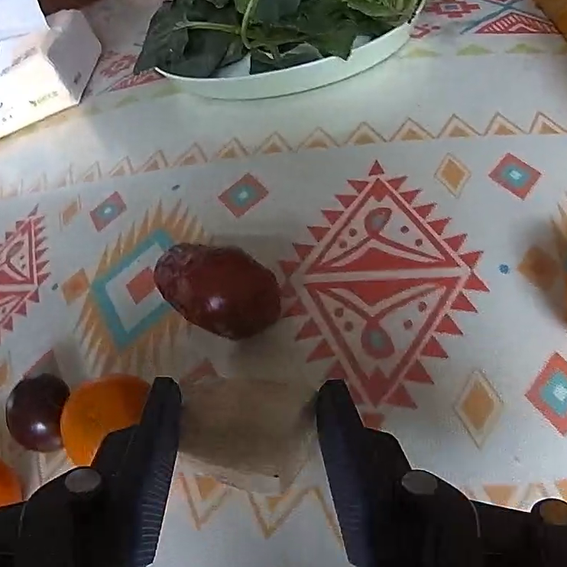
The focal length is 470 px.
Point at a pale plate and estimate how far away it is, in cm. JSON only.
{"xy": [290, 79], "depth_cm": 21.9}
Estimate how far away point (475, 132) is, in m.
0.179
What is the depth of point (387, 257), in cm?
15.9
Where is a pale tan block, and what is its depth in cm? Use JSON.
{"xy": [244, 439], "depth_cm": 10.4}
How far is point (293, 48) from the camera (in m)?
0.212
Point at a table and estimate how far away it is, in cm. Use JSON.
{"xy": [405, 140], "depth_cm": 18.9}
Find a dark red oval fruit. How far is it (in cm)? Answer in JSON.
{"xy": [218, 292], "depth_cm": 13.9}
